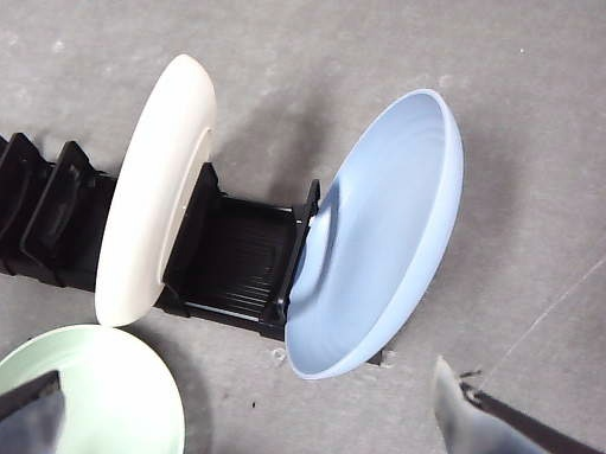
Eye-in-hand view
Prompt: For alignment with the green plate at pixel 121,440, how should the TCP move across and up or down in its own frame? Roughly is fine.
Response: 11 cm to the left, 20 cm down

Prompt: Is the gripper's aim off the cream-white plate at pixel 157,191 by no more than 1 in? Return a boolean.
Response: false

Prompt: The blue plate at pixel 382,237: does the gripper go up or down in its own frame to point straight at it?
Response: down

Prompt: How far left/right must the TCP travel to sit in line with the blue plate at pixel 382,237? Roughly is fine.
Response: 9 cm to the right

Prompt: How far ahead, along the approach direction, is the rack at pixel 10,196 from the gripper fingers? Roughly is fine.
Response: about 34 cm

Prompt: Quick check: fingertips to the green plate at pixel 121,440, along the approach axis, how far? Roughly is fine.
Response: about 24 cm

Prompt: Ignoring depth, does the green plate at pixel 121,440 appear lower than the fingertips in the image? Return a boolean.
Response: true

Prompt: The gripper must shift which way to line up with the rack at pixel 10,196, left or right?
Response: left

